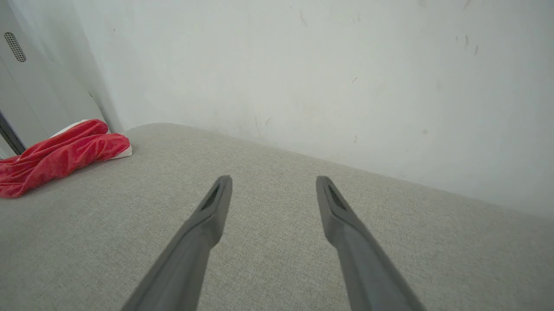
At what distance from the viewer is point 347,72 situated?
42.2 cm

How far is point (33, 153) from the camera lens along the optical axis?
0.321 metres

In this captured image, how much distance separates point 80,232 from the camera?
0.236 metres

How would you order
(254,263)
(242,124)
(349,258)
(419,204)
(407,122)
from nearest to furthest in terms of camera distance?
(349,258) < (254,263) < (419,204) < (407,122) < (242,124)

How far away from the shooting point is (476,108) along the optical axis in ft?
1.164

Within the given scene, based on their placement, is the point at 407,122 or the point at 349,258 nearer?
the point at 349,258

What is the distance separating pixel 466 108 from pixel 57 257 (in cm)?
60.9

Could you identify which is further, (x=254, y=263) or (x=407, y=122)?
(x=407, y=122)

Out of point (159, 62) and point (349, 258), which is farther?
point (159, 62)

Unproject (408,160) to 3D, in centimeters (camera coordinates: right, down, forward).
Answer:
(28.4, 1.4, 45.3)

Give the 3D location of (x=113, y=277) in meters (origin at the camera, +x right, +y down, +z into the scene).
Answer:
(-0.150, 0.114, 0.193)

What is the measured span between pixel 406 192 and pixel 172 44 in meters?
0.668

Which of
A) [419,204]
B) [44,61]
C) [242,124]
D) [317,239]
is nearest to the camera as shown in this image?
[317,239]

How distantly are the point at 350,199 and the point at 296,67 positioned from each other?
310 millimetres

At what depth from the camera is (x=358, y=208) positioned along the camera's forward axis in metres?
0.275

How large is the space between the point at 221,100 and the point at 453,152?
0.559 meters

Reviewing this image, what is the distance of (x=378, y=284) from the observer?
59 millimetres

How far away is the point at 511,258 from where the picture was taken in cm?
21.6

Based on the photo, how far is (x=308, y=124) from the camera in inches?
20.44

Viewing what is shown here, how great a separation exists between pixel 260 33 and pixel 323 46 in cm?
14.5

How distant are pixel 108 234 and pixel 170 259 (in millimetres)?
236

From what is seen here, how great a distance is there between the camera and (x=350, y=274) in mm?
68

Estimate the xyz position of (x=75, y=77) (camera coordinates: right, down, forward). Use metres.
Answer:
(-0.914, -0.354, 0.944)
